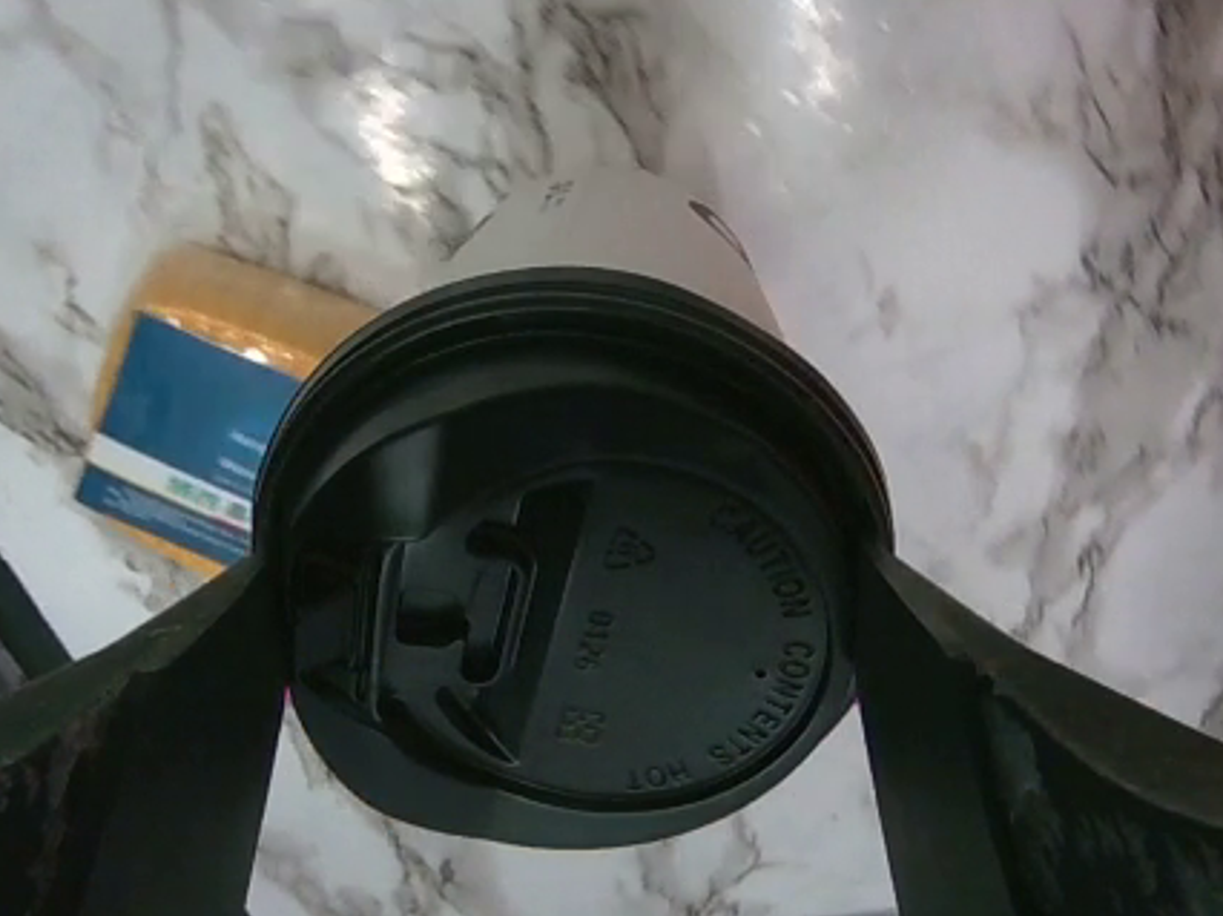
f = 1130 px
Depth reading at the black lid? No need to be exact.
approximately 137 mm

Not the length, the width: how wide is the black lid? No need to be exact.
approximately 72 mm

